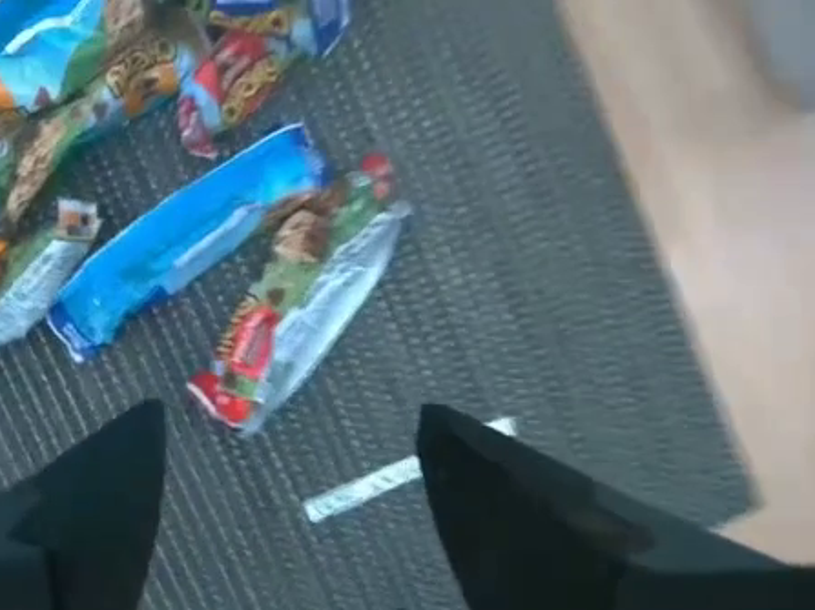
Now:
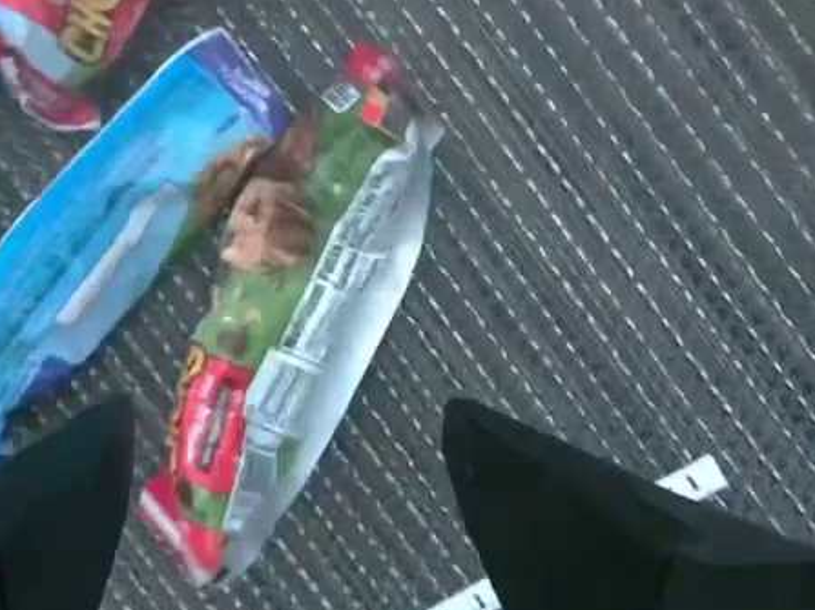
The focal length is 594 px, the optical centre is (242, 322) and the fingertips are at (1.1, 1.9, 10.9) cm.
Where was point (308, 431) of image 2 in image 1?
[302, 360]
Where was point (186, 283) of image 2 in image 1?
[243, 261]
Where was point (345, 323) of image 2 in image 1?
[335, 302]
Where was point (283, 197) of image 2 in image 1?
[316, 224]
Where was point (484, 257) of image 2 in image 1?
[414, 283]
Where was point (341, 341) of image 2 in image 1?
[330, 312]
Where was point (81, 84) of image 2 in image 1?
[217, 133]
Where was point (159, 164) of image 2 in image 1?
[257, 190]
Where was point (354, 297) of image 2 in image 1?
[342, 289]
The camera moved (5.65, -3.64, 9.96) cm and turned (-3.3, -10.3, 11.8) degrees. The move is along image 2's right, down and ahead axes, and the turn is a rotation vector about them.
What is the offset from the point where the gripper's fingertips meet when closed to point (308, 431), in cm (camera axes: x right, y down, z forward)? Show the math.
Match in image 1: (302, 360)
Lens distortion: small
With the camera's turn undone = (302, 360) rotated by (3.3, 10.3, -11.8) degrees = (415, 302)
Shift in y = 302 - 431 = -129 px
Pixels from centre = 302 - 322 = -20 px
Depth = (focal length * move down - pixels from centre * move ahead) / shift = (594 * (-3.64) - (-20) * 9.96) / (-129) = (-2162.16 - (-199.2)) / (-129) = -1962.96 / (-129) = 15.2 cm
Right of the camera = (x - centre x) * depth / focal length = (308 - 242) * 15.2 / 594 = 1.7 cm
Down from the camera = (y - centre y) * depth / focal length = (431 - 322) * 15.2 / 594 = 2.8 cm
From the fingertips = (right, down, depth) - fingertips = (1.7, 2.8, 15.2) - (1.1, 1.9, 10.9) = (0.6, 0.9, 4.3) cm
Between the fingers? no
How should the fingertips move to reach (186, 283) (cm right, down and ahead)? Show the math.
Match in image 1: (243, 261)
Lens distortion: small
With the camera's turn undone = (243, 261) rotated by (3.3, 10.3, -11.8) degrees = (334, 215)
Shift in x = 334 - 186 = 148 px
Pixels from centre = 334 - 242 = 92 px
Depth = (focal length * move right - pixels from centre * move ahead) / shift = (594 * 5.65 - 92 * 9.96) / 148 = (3356.1 - 916.32) / 148 = 2439.78 / 148 = 16.5 cm
Right of the camera = (x - centre x) * depth / focal length = (186 - 242) * 16.5 / 594 = -1.6 cm
Down from the camera = (y - centre y) * depth / focal length = (283 - 322) * 16.5 / 594 = -1.1 cm
From the fingertips = (right, down, depth) - fingertips = (-1.6, -1.1, 16.5) - (1.1, 1.9, 10.9) = (-2.7, -3.0, 5.6) cm
Between the fingers? no
